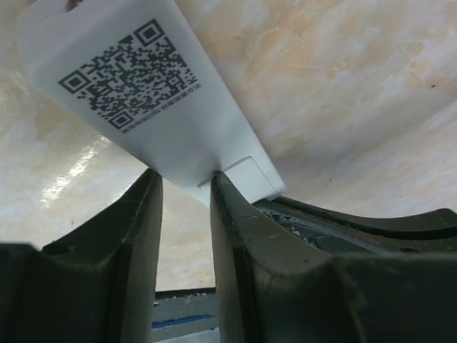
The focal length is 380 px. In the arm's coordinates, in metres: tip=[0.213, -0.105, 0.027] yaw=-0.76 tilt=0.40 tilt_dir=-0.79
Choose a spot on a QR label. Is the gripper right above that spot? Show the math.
QR label: pixel (134, 80)
Going straight down, the gripper lands at: (183, 180)
Gap right in the picture ≈ -0.015 m
Gap up in the picture ≈ 0.064 m
Picture right, in the arm's axes = (cos(yaw), sin(yaw)) = (cos(-0.76), sin(-0.76)) = (0.725, -0.689)
Picture up, in the arm's axes = (-sin(yaw), cos(yaw)) = (0.689, 0.725)
Move = gap right · picture right + gap up · picture up = -0.015 · (0.725, -0.689) + 0.064 · (0.689, 0.725) = (0.033, 0.057) m
New position = tip + move = (0.213, -0.105) + (0.033, 0.057) = (0.246, -0.048) m
Length of the move = √(0.033² + 0.057²) = 0.066 m
Lined up (within 0.02 m)? 0.066 ≥ 0.02, so no
